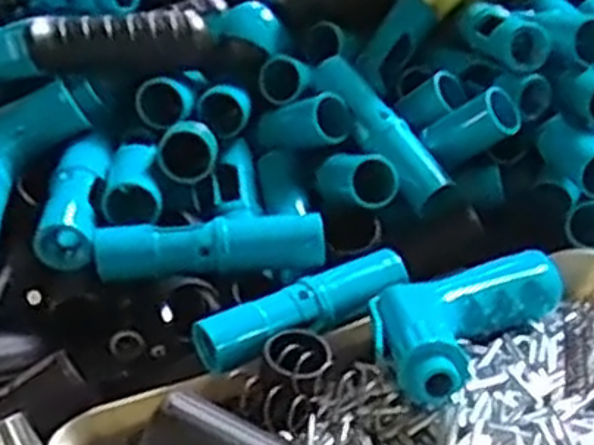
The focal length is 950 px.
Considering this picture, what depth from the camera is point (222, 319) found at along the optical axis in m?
0.50

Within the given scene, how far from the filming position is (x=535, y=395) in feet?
1.47

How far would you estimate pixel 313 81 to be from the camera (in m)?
0.63

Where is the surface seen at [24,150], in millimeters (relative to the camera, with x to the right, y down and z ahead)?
(-152, -38, 601)

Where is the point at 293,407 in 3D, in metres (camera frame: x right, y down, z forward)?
(-0.001, 0.090, 0.462)

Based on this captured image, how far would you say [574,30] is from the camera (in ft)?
1.91

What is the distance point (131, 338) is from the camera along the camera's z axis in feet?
1.77

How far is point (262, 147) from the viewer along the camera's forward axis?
637 mm

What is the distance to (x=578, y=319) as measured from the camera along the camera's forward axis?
499mm

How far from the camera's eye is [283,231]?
53.7 cm

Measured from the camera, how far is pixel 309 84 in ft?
2.06

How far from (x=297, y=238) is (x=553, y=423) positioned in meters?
0.18

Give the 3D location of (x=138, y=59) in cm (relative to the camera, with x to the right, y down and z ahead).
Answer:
(-8.8, -9.3, 61.1)
